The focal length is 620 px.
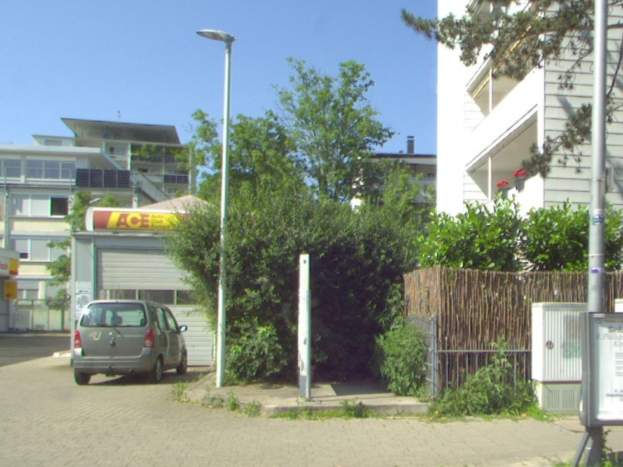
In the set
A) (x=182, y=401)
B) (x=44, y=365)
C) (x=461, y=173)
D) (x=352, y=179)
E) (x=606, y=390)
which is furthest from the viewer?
(x=352, y=179)

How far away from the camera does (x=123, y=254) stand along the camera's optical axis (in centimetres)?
1714

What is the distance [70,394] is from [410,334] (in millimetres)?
5802

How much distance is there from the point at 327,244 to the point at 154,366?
182 inches

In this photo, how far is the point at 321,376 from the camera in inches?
413

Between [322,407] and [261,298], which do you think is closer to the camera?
[322,407]

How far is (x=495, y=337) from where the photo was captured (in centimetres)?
799

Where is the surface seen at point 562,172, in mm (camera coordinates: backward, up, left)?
(-14186, 1372, -5816)

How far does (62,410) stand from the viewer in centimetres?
848

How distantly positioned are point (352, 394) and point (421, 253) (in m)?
3.02

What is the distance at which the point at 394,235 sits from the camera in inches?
417

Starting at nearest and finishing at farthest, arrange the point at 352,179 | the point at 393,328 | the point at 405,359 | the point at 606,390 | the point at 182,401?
the point at 606,390 → the point at 405,359 → the point at 182,401 → the point at 393,328 → the point at 352,179

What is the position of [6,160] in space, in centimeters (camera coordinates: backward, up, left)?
(-4644, 467, 2088)

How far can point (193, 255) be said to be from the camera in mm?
10318

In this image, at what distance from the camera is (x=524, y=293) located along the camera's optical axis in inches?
318

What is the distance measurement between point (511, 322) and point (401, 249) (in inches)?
115

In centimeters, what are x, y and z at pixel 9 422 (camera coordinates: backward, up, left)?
(-746, -212, 347)

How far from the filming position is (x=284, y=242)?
1005cm

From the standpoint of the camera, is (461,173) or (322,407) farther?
(461,173)

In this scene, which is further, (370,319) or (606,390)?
(370,319)

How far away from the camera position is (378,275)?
1048 centimetres

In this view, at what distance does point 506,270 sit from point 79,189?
129 ft

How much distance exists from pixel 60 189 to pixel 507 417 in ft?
135
